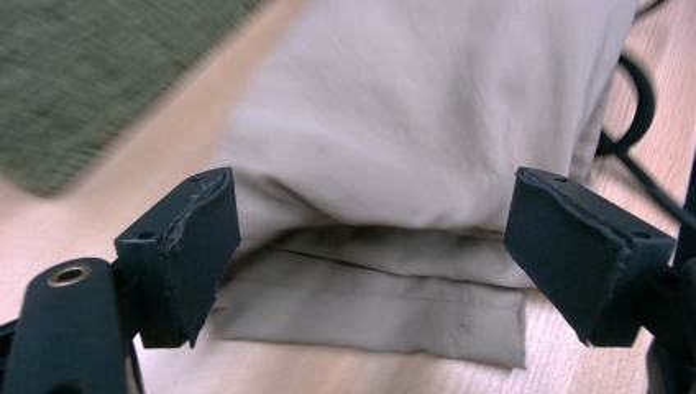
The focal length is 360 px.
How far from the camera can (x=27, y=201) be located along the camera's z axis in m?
0.151

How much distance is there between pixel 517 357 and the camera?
0.125 metres

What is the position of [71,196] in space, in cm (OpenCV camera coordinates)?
(-12.0, -0.1, 15.3)

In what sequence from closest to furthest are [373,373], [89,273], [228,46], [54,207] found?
1. [89,273]
2. [373,373]
3. [54,207]
4. [228,46]

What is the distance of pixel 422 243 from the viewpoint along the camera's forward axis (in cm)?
13.9

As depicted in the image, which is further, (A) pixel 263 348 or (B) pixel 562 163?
(B) pixel 562 163

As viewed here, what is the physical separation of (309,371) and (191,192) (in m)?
0.074

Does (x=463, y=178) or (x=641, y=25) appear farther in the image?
(x=641, y=25)

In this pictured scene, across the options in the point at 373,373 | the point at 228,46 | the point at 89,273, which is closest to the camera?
the point at 89,273

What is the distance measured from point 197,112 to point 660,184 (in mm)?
221

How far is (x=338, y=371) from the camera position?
0.122m

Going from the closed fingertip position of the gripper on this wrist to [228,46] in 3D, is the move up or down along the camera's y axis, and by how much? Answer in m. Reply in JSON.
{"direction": "up", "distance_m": 0.088}

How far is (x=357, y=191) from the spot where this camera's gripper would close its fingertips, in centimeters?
1.7

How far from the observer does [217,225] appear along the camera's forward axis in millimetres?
91

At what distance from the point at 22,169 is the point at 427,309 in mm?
181

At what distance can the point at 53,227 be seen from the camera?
0.146 metres

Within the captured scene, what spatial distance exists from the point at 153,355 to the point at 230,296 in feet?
0.103

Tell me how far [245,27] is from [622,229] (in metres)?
0.211

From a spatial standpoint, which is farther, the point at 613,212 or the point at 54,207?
the point at 54,207

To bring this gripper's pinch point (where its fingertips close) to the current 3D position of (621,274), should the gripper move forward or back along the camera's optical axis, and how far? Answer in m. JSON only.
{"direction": "back", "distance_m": 0.044}

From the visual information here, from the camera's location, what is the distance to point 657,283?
67 millimetres

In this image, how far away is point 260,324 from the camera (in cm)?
12.9

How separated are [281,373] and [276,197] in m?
0.060

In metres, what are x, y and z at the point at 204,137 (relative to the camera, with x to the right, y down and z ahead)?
(-0.069, -0.029, 0.169)

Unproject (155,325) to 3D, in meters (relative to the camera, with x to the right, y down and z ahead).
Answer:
(-0.039, 0.026, 0.071)

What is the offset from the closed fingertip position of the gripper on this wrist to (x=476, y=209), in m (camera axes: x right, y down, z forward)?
(0.037, 0.002, 0.019)

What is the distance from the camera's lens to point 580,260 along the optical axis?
77mm
